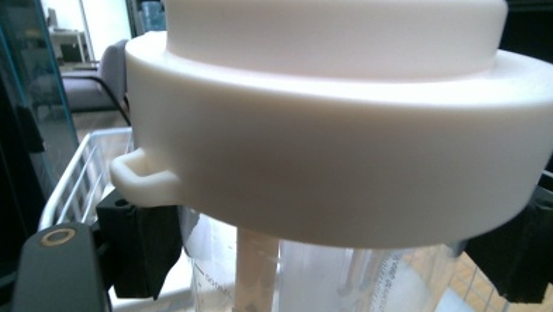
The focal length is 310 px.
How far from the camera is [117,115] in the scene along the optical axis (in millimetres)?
3310

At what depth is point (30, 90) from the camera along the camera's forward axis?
1.24 metres

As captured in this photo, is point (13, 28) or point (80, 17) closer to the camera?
point (13, 28)

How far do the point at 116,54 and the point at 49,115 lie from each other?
2.02 meters

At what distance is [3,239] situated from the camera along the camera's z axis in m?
1.06

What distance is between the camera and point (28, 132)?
1172mm

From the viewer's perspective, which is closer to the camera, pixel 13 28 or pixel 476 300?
pixel 476 300

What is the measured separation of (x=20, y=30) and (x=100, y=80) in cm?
192.3

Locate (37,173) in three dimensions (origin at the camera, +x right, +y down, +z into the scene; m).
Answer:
(-0.956, 0.071, 1.219)

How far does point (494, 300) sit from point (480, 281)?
0.03 m

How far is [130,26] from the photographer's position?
15.306 feet

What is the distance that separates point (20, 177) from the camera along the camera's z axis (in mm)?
1091

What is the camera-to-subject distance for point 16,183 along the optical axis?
3.487ft

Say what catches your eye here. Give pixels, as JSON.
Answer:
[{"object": "lid", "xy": [349, 121]}, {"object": "see-through cup", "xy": [321, 284]}]

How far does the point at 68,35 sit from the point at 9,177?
453.8cm

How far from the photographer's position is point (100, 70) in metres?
3.08

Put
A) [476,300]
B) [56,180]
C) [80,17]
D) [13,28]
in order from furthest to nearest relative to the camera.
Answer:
[80,17] → [56,180] → [13,28] → [476,300]

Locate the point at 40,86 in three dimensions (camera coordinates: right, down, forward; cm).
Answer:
(-103.7, -30.6, 133.8)
